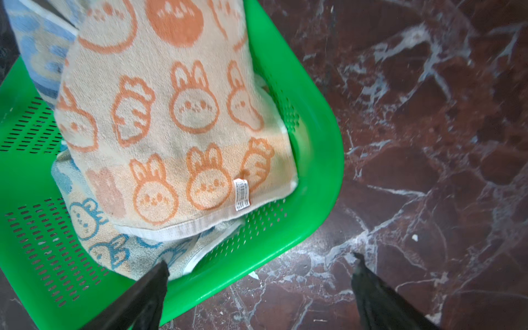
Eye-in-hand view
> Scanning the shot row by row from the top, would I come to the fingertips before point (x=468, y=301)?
Yes.
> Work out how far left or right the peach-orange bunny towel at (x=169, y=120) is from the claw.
Left 8.1 cm.
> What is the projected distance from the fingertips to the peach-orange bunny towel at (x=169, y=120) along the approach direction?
11.4 cm.
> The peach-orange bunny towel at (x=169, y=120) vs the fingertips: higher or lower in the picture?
Higher.
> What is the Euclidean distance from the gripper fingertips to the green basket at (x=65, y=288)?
29.2 cm.
